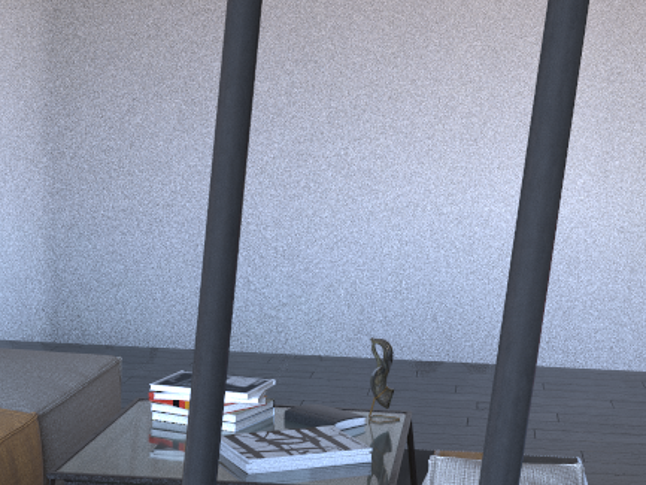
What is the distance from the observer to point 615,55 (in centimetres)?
620

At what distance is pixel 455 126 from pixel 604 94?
0.72 meters

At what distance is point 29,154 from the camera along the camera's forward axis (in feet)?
21.6

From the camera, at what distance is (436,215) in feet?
20.9

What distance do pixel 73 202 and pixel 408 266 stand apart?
1.66 meters

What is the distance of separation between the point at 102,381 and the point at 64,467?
1.38 metres

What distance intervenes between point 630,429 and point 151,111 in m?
2.79

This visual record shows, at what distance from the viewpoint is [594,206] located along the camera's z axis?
20.6ft

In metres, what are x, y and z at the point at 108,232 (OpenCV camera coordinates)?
(-1.04, -0.05, 6.57)

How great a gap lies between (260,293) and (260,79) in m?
1.03

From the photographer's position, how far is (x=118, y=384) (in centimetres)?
451

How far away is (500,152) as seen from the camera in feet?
20.7

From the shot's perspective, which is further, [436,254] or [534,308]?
[436,254]

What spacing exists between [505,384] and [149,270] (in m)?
6.25

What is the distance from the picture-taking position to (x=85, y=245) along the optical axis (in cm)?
659

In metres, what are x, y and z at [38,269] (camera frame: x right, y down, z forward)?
(-1.39, 0.14, 6.63)

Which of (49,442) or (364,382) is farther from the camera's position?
(364,382)

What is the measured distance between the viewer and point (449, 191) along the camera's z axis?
6.35m

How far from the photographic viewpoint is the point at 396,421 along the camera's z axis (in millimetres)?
3457

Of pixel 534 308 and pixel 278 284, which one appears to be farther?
pixel 278 284

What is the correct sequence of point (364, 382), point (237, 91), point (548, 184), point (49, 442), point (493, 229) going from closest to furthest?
point (548, 184) < point (237, 91) < point (49, 442) < point (364, 382) < point (493, 229)

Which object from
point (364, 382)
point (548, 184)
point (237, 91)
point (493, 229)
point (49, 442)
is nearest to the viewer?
point (548, 184)

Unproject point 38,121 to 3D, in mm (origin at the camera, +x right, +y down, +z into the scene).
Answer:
(-1368, -577, 6557)
